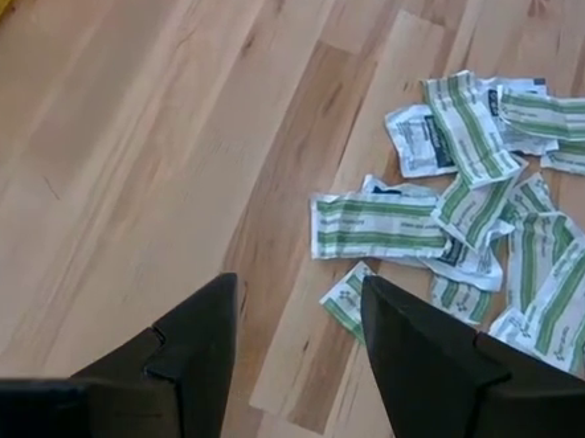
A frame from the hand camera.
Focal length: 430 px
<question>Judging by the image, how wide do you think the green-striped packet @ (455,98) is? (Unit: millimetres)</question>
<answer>36 millimetres</answer>
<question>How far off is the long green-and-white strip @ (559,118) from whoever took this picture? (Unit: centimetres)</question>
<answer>28.7 centimetres</answer>
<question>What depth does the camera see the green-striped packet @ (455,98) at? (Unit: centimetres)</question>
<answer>28.2 centimetres</answer>
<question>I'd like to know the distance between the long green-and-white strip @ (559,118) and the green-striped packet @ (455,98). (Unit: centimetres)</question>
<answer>7.3 centimetres</answer>
